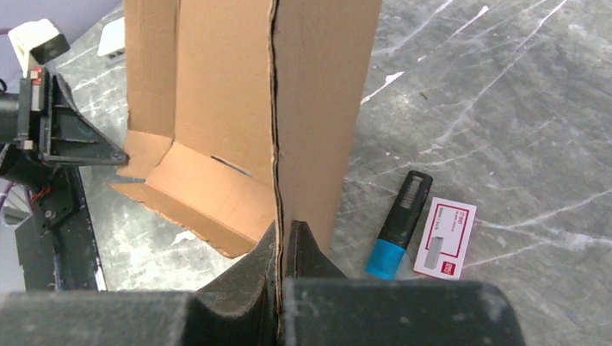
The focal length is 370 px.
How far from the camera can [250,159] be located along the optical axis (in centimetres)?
41.3

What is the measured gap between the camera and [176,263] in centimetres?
42.5

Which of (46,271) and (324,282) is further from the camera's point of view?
(46,271)

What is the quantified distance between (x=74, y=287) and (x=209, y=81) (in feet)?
1.04

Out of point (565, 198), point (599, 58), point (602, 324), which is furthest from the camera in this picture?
point (599, 58)

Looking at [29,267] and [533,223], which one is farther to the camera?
[29,267]

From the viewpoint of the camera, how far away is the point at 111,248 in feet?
1.54

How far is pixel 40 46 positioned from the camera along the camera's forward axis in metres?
0.42

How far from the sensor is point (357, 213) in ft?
1.21

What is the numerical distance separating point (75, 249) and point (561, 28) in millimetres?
620

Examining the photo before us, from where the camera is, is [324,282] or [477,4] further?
[477,4]

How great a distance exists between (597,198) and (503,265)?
9.3 centimetres

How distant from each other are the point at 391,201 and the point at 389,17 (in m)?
0.23

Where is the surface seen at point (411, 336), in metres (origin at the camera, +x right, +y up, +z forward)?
(0.009, -0.014, 0.031)

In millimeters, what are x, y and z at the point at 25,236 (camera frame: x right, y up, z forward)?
(-407, -92, 534)

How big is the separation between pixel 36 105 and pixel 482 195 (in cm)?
46.1

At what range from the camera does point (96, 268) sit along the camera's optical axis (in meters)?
0.47

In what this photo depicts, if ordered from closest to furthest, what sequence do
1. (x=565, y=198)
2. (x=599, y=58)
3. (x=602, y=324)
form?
(x=602, y=324), (x=565, y=198), (x=599, y=58)

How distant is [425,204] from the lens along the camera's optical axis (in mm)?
347

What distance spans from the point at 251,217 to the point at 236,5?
211 millimetres

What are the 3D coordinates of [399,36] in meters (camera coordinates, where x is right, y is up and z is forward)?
(0.108, 0.156, 0.431)

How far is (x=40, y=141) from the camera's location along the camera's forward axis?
40.2cm

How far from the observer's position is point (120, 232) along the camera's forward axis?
1.558ft
